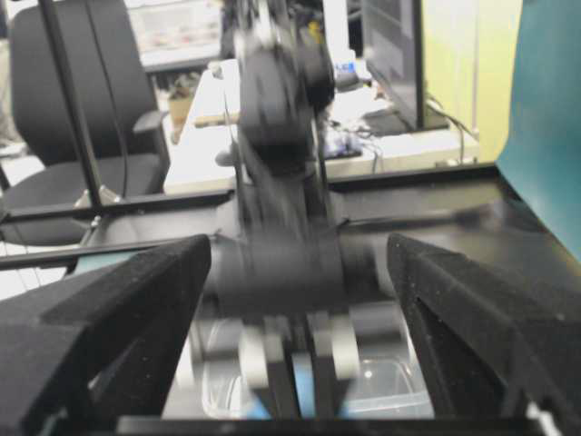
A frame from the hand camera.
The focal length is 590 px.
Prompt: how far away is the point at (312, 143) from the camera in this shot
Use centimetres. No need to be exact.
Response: 36

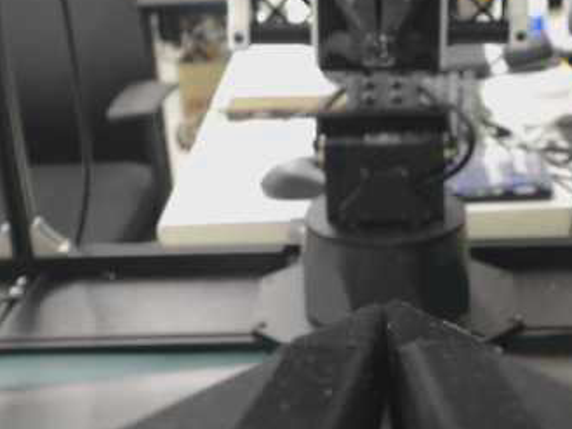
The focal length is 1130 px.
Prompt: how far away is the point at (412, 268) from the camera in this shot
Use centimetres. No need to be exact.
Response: 68

